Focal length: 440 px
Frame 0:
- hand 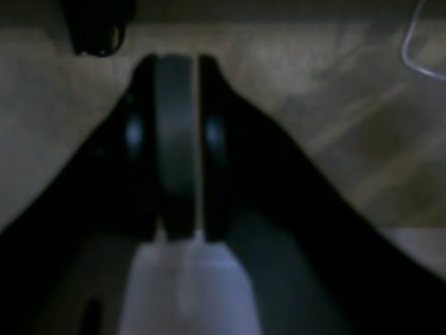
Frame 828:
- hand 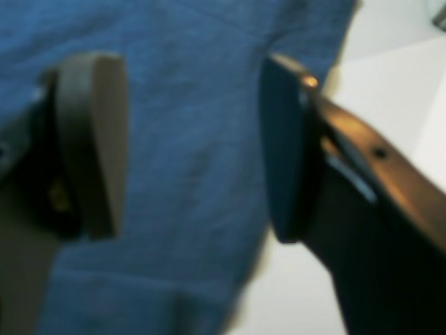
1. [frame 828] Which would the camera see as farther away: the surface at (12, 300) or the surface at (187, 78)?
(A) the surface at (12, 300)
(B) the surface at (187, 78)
B
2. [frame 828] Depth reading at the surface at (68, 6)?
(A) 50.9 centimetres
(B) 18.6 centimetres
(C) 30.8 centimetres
C
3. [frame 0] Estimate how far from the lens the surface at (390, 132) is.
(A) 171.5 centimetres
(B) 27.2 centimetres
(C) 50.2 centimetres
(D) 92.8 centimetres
D
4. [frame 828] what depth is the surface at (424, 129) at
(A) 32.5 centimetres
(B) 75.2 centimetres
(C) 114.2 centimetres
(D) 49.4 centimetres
A
